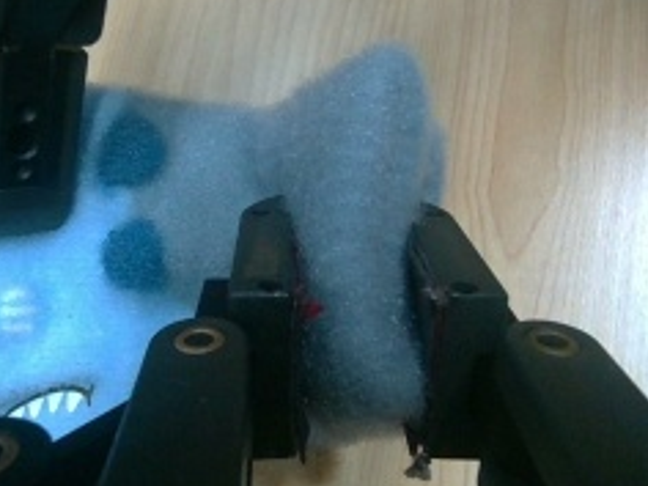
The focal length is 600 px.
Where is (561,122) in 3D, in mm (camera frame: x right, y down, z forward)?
(84, -43, 217)

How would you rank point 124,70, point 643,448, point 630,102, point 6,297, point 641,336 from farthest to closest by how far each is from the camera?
point 124,70
point 630,102
point 641,336
point 6,297
point 643,448

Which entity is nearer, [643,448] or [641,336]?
[643,448]

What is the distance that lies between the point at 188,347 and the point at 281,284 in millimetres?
14

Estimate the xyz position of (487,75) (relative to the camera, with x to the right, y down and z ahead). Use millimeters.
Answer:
(61, -63, 227)

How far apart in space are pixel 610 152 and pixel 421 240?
15.0cm

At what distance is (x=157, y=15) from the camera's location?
0.880 feet

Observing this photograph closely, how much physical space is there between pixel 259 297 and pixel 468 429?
0.110 ft

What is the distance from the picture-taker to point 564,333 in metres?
0.074

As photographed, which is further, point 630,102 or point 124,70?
point 124,70

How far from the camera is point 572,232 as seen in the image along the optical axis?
0.675ft

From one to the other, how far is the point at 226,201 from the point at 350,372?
3.6cm

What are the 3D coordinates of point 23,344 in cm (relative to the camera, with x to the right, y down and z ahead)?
(-6.1, 2.1, 11.7)

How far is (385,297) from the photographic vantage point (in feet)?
0.281

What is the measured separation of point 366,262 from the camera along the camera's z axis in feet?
0.286

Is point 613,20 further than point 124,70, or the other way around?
point 124,70

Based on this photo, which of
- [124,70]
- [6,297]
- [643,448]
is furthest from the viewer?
[124,70]

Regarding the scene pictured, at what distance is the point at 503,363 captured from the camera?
0.236 ft

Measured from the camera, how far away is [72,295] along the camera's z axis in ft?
0.375

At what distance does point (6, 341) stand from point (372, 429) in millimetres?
78

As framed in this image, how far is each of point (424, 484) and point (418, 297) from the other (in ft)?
0.431

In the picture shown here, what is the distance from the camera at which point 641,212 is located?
0.203 m

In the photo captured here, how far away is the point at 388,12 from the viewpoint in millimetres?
243
